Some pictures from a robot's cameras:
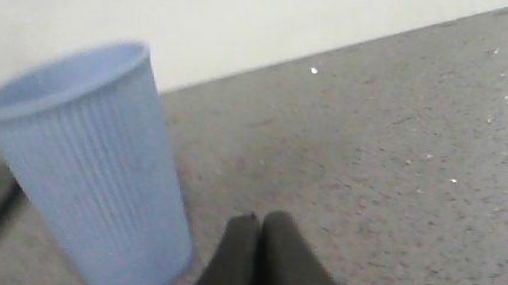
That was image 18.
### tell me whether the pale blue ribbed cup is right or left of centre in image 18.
left

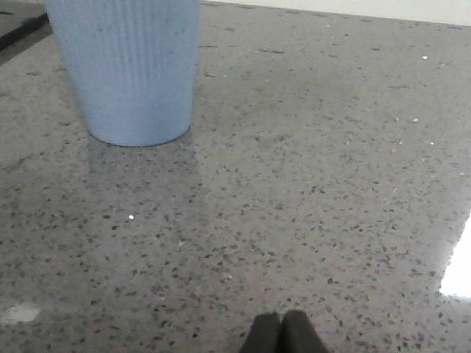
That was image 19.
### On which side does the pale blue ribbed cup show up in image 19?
left

